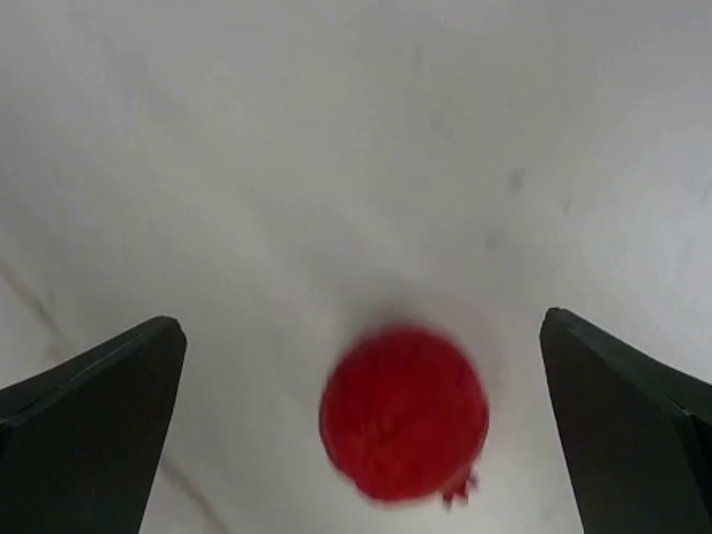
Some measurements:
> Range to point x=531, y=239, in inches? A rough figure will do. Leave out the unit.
11
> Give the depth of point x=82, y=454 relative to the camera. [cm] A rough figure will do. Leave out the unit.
10
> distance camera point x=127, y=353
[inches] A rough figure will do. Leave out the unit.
5
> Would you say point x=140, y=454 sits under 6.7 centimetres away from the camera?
no
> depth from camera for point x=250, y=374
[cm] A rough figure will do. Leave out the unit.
30
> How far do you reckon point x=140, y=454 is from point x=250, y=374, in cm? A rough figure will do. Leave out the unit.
18
